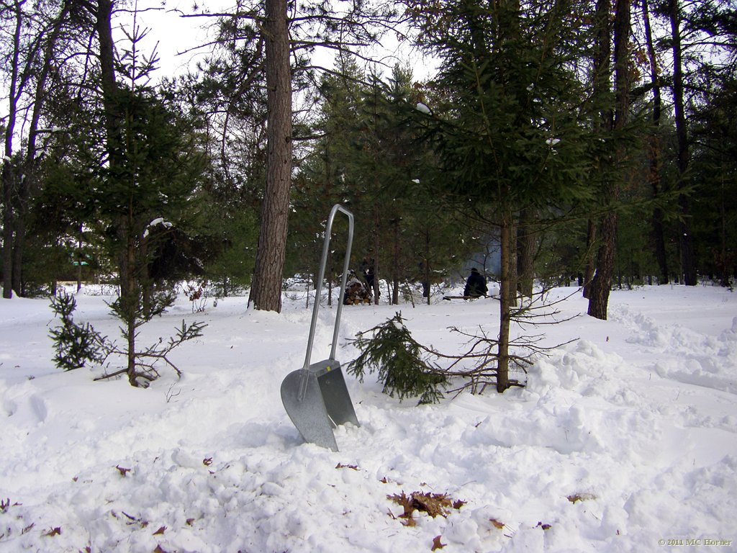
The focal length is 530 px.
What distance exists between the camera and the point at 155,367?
5750 millimetres

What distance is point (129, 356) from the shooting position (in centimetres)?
505

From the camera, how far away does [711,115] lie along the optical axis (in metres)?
18.9

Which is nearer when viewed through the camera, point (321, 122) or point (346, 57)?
point (346, 57)

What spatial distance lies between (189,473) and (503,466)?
189 centimetres

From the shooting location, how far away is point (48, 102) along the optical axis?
32.5 feet

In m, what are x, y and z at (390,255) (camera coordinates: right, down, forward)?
(0.67, -0.65, 16.23)

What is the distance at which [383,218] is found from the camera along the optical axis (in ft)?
51.9

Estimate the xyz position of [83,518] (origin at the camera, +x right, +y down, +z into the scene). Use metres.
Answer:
(-1.51, 1.28, 2.81)

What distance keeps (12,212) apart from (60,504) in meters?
21.9

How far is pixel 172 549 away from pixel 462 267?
14928mm

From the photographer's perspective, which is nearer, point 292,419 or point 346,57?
point 292,419

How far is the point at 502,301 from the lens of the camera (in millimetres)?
4977

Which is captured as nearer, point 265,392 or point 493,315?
point 265,392

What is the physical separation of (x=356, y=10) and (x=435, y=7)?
17.8 ft

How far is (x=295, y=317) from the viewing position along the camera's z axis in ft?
34.7

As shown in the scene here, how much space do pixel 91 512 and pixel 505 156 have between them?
3819 millimetres

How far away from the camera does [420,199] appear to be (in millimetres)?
5012

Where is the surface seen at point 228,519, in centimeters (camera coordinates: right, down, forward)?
(-72, 125, 274)

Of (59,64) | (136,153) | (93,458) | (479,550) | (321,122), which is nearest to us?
(479,550)

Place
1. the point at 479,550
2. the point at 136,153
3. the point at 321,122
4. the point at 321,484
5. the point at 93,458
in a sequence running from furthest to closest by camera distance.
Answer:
the point at 321,122 → the point at 136,153 → the point at 93,458 → the point at 321,484 → the point at 479,550

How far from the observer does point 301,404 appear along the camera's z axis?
3.70m

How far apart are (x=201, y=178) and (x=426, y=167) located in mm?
2242
